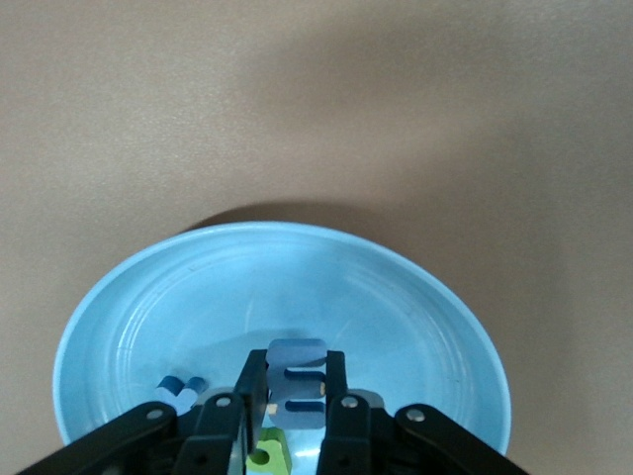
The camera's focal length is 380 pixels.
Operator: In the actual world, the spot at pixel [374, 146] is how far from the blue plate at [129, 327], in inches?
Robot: 5.3 in
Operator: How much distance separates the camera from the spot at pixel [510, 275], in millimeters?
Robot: 166 mm
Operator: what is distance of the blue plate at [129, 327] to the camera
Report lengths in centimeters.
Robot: 17.5 cm
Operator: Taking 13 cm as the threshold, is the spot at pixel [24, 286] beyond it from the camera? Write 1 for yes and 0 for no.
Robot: 1
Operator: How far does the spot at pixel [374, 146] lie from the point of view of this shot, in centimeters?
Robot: 15.0 cm
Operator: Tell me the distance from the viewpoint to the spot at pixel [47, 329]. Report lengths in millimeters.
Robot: 187 mm
